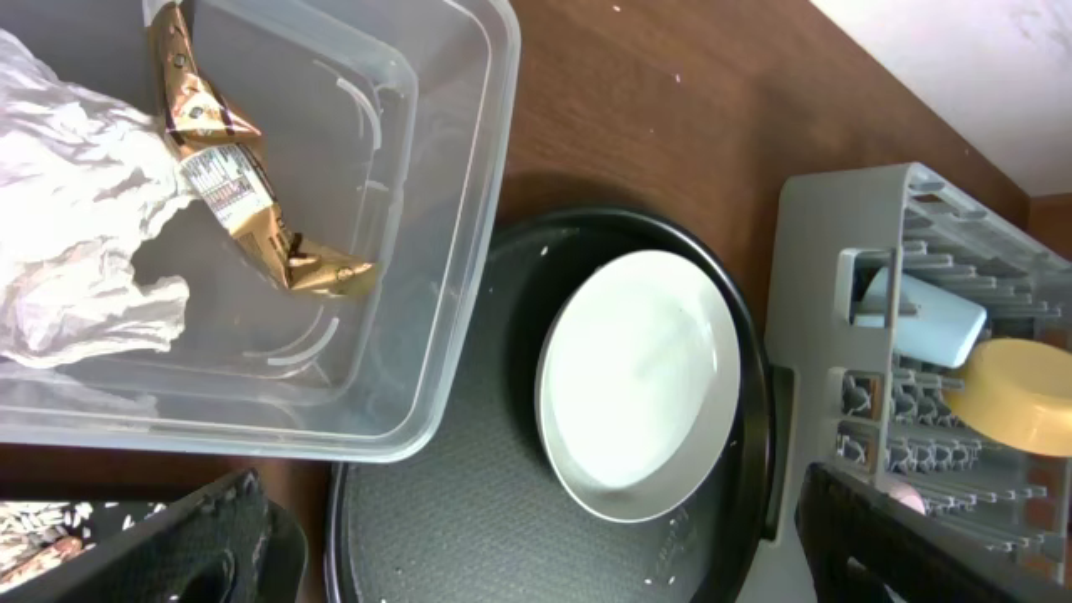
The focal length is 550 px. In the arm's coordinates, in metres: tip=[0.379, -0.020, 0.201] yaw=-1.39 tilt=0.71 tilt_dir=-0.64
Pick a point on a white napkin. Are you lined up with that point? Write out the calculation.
White napkin: at (76, 235)
Going straight down, the gripper lands at: (311, 370)
Offset right in the image: about -0.088 m
Offset up in the image: about 0.057 m
Image right, in the arm's axes = (cos(yaw), sin(yaw)) = (cos(-1.39), sin(-1.39)) = (0.180, -0.984)
Image up, in the arm's axes = (-sin(yaw), cos(yaw)) = (0.984, 0.180)
Move = offset right * image right + offset up * image up = -0.088 * (0.180, -0.984) + 0.057 * (0.984, 0.180) = (0.040, 0.097) m
Goal = tip + move = (0.379, -0.020) + (0.040, 0.097) = (0.419, 0.077) m
Length of the move = sqrt(0.040^2 + 0.097^2) = 0.105 m
Lined up (within 0.02 m)? 0.105 >= 0.02, so no
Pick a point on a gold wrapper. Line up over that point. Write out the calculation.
Gold wrapper: at (226, 168)
Going straight down, the gripper lands at: (311, 370)
Offset right in the image: about -0.040 m
Offset up in the image: about 0.088 m
Image right, in the arm's axes = (cos(yaw), sin(yaw)) = (cos(-1.39), sin(-1.39)) = (0.180, -0.984)
Image up, in the arm's axes = (-sin(yaw), cos(yaw)) = (0.984, 0.180)
Move = offset right * image right + offset up * image up = -0.040 * (0.180, -0.984) + 0.088 * (0.984, 0.180) = (0.079, 0.055) m
Goal = tip + move = (0.379, -0.020) + (0.079, 0.055) = (0.458, 0.035) m
Length of the move = sqrt(0.079^2 + 0.055^2) = 0.096 m
Already lined up (within 0.02 m)? 0.096 >= 0.02, so no
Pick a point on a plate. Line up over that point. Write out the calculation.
Plate: at (645, 377)
Going straight down, the gripper lands at: (311, 370)
Offset right in the image: about 0.231 m
Offset up in the image: about -0.018 m
Image right, in the arm's axes = (cos(yaw), sin(yaw)) = (cos(-1.39), sin(-1.39)) = (0.180, -0.984)
Image up, in the arm's axes = (-sin(yaw), cos(yaw)) = (0.984, 0.180)
Move = offset right * image right + offset up * image up = 0.231 * (0.180, -0.984) + (-0.018) * (0.984, 0.180) = (0.024, -0.231) m
Goal = tip + move = (0.379, -0.020) + (0.024, -0.231) = (0.403, -0.251) m
Length of the move = sqrt(0.024^2 + (-0.231)^2) = 0.232 m
Already lined up (within 0.02 m)? 0.232 >= 0.02, so no
